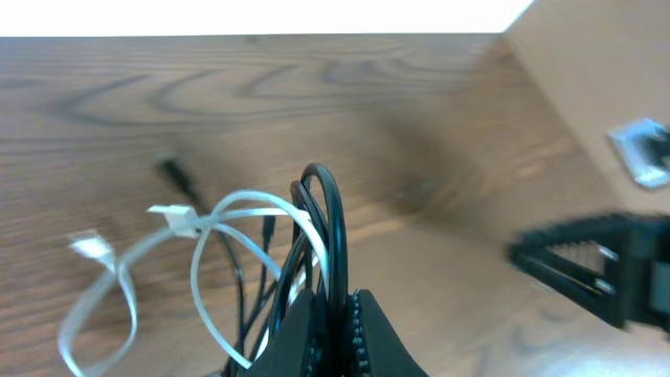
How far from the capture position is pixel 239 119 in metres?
0.429

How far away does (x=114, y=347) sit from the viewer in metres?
0.283

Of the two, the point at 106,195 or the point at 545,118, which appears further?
the point at 545,118

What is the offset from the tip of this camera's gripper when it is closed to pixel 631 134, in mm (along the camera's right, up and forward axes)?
(197, 70, 129)

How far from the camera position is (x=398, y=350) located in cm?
6.2

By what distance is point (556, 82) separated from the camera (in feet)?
2.486

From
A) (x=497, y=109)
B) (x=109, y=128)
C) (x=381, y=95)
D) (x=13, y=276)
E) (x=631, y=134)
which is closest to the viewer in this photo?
(x=631, y=134)

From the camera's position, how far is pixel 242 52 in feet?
1.575

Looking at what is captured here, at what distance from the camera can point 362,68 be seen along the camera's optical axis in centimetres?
56.7

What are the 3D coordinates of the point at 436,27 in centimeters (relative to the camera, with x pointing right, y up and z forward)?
(20.2, 33.1, 69.6)

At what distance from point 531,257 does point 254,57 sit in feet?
1.395

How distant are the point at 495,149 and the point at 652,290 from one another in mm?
448

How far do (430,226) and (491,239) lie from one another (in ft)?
0.362

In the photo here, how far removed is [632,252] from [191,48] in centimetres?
49.9

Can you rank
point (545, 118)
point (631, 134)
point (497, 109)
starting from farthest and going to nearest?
point (545, 118)
point (497, 109)
point (631, 134)

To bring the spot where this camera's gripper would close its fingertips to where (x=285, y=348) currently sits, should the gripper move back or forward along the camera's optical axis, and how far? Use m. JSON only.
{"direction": "back", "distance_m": 0.033}

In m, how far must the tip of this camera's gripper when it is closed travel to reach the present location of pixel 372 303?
0.017

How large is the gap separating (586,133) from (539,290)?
0.429 meters

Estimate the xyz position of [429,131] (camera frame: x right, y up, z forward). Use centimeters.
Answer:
(15.2, 9.5, 56.2)

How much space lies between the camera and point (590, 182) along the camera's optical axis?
0.689 metres

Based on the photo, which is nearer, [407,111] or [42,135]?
[42,135]

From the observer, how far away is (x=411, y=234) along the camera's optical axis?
0.455 metres

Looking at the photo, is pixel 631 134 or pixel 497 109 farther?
pixel 497 109

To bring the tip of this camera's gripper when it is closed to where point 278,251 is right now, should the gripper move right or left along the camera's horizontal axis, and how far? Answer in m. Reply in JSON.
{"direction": "left", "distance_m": 0.063}

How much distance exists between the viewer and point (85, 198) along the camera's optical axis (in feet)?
1.061

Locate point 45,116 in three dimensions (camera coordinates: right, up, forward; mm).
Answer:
(-297, 73, 342)

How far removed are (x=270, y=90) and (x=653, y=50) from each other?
69.3 centimetres
